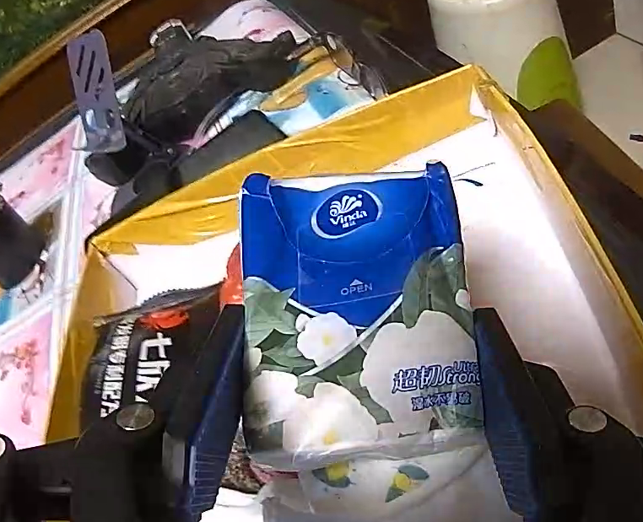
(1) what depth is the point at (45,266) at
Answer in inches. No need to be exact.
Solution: roughly 15 inches
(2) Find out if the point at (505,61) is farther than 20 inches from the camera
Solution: yes
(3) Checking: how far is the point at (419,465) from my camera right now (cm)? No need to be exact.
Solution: roughly 11 centimeters
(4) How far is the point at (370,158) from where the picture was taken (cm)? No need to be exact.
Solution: roughly 25 centimeters
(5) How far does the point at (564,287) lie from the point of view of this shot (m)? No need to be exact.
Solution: roughly 0.18 meters
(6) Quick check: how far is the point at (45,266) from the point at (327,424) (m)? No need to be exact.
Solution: roughly 0.35 meters
